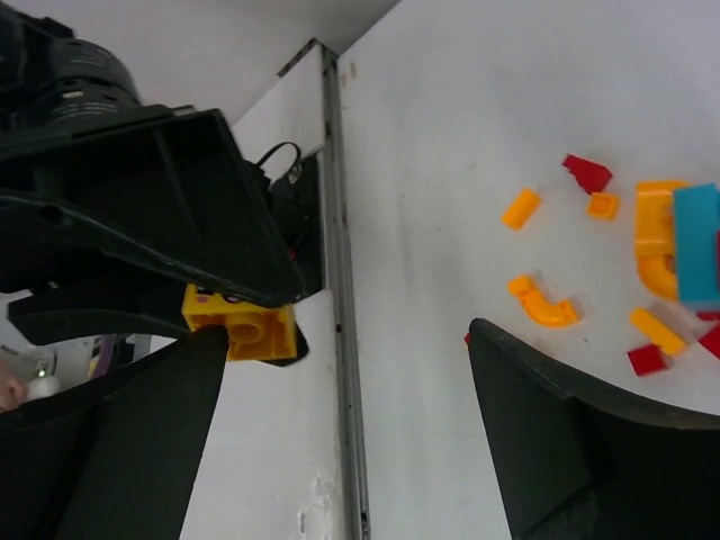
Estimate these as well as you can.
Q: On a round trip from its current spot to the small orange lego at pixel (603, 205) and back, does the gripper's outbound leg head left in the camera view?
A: no
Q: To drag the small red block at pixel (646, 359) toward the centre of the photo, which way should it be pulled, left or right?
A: left
